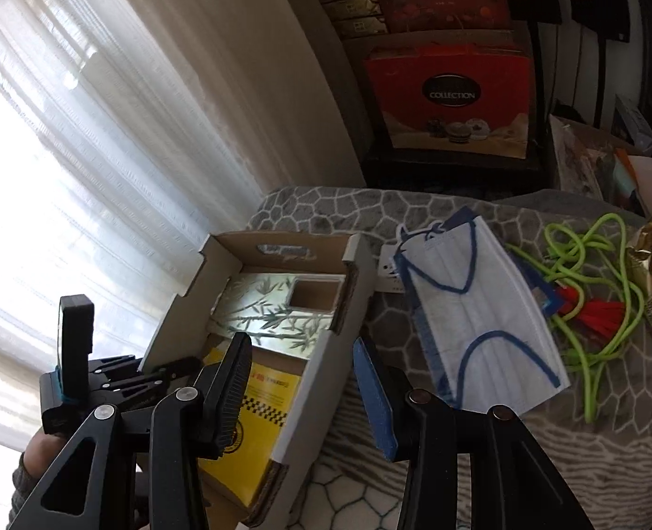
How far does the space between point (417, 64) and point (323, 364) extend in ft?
1.710

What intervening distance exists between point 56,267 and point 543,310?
0.630 metres

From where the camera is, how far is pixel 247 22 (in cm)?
31.4

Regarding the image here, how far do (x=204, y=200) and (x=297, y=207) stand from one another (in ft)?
0.706

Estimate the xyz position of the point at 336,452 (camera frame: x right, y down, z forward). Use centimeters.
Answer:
(1.1, 14.5, 19.0)

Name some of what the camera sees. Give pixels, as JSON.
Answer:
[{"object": "patterned blanket", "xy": [566, 470]}]

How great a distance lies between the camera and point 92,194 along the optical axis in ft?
1.094

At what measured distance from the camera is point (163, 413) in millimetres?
59

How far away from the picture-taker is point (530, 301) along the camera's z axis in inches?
6.78

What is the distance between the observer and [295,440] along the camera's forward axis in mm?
157

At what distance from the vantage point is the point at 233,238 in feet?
0.958

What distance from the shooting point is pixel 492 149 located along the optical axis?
506 mm

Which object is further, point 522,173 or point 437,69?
point 522,173

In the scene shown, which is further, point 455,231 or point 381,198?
point 381,198

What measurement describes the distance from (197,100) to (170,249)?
296 mm

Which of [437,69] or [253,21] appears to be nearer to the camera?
[253,21]

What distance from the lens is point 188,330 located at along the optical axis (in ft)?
0.923

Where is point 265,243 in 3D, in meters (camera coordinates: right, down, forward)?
(-0.060, -0.022, 0.281)
